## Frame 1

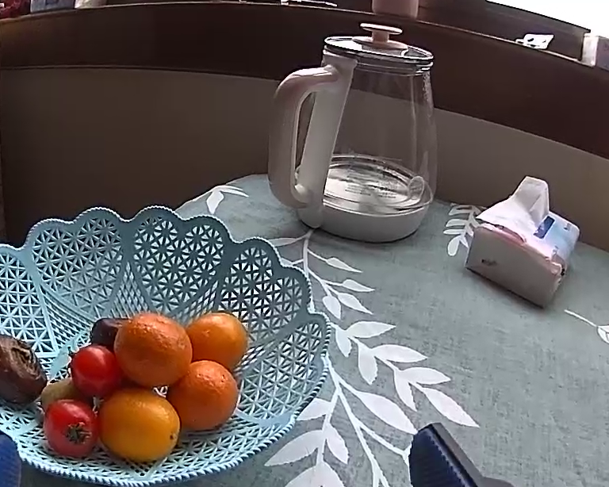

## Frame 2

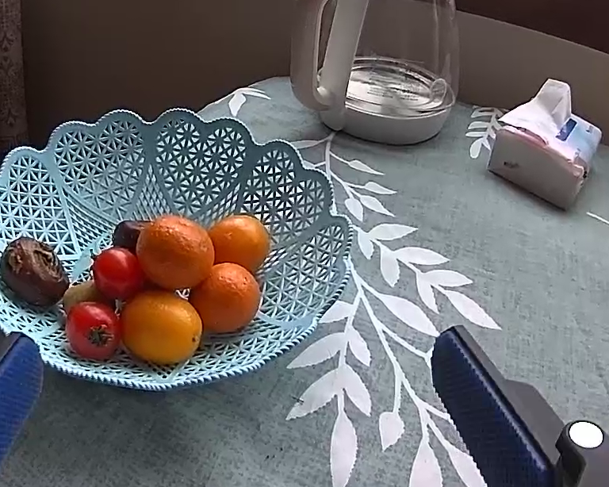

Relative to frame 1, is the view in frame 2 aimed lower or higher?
lower
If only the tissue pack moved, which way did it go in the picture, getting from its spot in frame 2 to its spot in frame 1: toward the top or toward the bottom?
toward the bottom
